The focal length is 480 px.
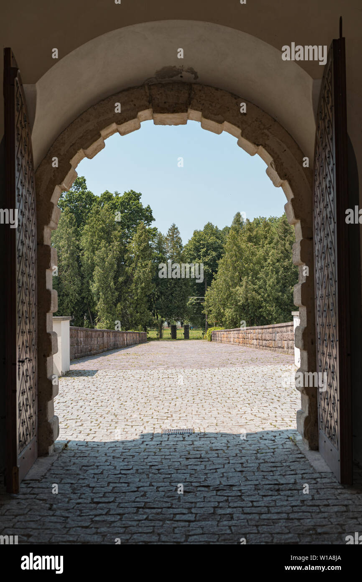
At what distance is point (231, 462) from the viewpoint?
463 centimetres

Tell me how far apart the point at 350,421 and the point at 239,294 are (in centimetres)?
2926

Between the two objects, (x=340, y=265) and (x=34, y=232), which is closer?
(x=340, y=265)

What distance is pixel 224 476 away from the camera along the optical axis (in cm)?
425

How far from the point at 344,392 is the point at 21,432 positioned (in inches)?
110

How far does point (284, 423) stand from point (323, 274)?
7.90 feet

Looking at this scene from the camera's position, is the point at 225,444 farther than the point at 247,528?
Yes

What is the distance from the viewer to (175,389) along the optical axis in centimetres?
920

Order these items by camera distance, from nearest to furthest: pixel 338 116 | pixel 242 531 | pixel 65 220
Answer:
pixel 242 531 < pixel 338 116 < pixel 65 220

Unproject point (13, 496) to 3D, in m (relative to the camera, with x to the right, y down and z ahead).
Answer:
(-1.32, 1.61, 3.77)

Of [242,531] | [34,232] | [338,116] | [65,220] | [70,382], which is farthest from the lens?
[65,220]

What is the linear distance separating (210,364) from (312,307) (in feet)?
30.6

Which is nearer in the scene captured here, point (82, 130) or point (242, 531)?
point (242, 531)

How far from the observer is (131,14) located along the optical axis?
440 centimetres

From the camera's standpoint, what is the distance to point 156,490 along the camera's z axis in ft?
12.9

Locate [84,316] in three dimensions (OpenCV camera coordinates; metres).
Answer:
(-7.17, 1.88, 35.78)

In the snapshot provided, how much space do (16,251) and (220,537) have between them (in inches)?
102

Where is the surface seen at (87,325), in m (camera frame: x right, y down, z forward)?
(-6.99, 2.59, 36.12)

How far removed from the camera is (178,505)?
3600 mm

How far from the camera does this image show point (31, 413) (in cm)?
463

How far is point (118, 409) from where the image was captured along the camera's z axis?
23.9ft

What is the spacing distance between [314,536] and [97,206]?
33.9 metres

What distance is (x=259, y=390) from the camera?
8828 mm
